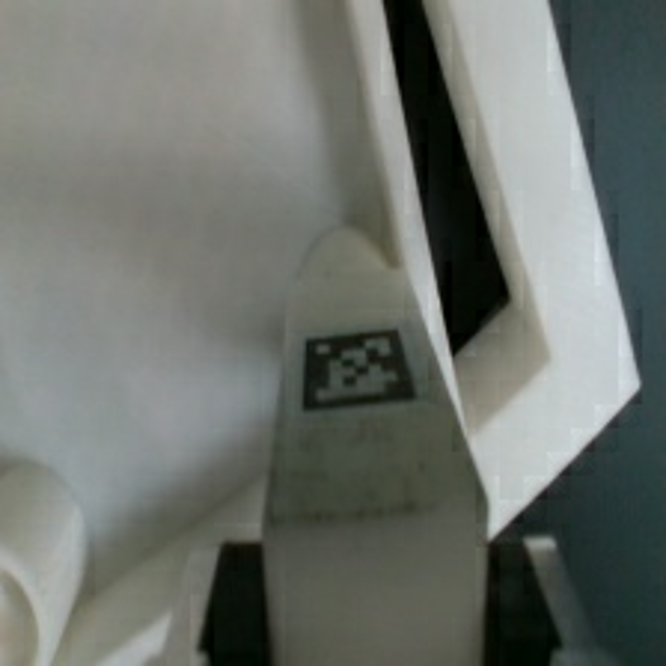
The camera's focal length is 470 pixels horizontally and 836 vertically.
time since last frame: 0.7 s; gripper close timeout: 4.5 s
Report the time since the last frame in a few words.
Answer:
0.7 s
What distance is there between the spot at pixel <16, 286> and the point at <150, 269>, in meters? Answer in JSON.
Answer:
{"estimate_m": 0.040}
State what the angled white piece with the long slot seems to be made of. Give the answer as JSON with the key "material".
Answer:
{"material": "plastic"}
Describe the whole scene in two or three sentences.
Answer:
A pale gripper finger with a square black-and-white marker reaches up from the bottom of the view, against a large smooth white surface. To its right is an angled white piece with a long dark opening, and a rounded white part sits at the lower left. The far right is a plain dark blue-grey background.
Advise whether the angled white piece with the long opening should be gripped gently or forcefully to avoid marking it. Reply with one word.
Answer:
Gently
